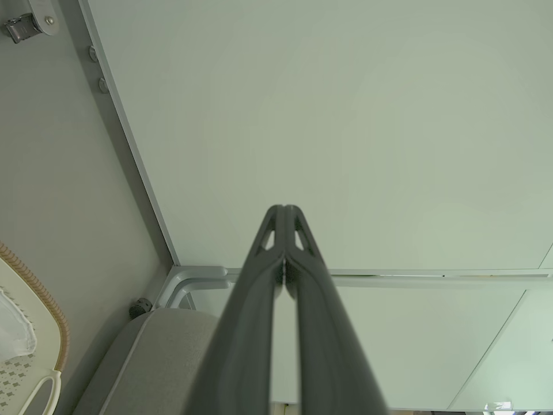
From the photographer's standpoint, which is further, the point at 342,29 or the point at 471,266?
the point at 471,266

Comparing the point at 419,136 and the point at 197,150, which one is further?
the point at 197,150

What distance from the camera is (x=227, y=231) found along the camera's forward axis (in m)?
0.85

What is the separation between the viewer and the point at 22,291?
0.37m

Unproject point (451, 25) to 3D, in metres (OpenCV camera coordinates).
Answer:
(0.321, -0.333, 0.490)

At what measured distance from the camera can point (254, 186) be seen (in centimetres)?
74.7

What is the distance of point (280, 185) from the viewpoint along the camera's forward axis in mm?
738

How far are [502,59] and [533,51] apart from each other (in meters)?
0.06

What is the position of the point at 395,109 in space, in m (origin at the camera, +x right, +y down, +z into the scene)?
(0.255, -0.210, 0.592)

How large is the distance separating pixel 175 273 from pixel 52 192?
470mm

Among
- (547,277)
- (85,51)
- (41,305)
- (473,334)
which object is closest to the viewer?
(41,305)

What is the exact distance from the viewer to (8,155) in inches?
18.28

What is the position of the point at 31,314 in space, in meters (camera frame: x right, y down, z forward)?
(-0.355, 0.155, 0.396)

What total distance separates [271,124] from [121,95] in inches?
13.87

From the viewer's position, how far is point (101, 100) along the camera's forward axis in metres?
0.69

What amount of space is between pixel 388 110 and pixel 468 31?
191mm

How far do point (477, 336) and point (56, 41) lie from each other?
4.975 feet

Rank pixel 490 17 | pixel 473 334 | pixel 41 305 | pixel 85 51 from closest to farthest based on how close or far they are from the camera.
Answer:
pixel 41 305, pixel 490 17, pixel 85 51, pixel 473 334

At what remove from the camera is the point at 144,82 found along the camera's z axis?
608 mm

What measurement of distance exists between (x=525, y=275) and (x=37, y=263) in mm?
1249

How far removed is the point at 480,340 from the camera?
1.03 m

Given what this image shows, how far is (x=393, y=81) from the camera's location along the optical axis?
1.838 feet

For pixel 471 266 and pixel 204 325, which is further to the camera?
pixel 471 266
